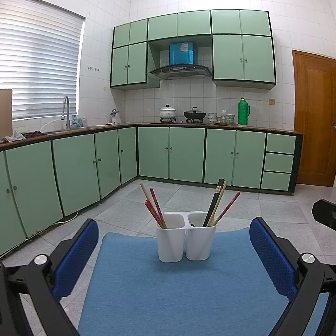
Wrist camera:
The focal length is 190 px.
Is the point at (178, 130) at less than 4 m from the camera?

yes

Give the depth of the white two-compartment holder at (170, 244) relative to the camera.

0.44 m

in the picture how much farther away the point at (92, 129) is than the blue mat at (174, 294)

1.34 m

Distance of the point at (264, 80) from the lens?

1.85 m

